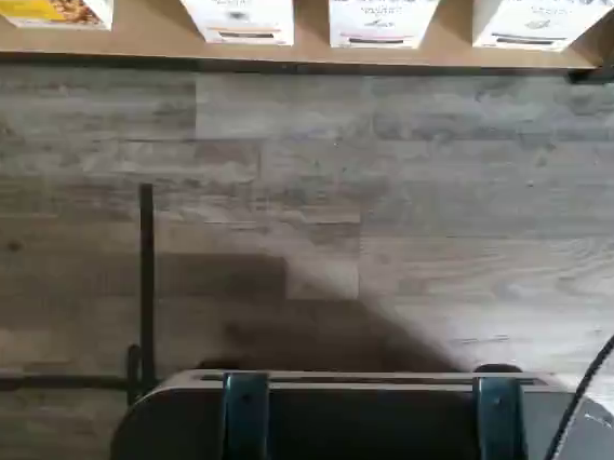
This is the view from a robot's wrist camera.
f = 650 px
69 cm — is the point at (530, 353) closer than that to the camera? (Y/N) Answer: N
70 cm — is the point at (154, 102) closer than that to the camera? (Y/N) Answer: N
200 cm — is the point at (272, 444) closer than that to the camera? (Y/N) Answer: Y
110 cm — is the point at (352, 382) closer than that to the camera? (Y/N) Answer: Y
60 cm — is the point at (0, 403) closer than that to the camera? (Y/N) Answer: N
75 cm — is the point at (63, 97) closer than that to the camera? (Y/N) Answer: N
